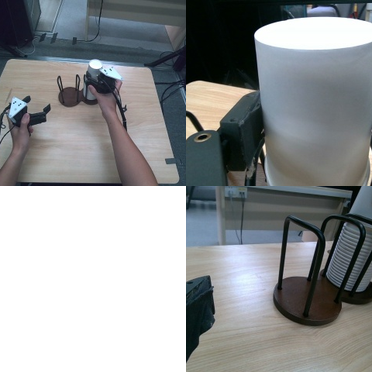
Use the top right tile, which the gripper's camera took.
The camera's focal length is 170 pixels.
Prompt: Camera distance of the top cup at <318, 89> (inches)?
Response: The camera is 2.2 inches from the top cup at <318, 89>.

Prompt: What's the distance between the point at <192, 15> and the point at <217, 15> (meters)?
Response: Just about 0.149 meters.

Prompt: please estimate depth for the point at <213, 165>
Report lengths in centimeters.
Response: That's 5.5 centimeters.

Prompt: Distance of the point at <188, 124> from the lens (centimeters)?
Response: It's 37.3 centimeters away.

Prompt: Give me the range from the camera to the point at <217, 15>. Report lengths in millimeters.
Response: 1240 millimeters or so.

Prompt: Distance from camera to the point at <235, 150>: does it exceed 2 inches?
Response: yes

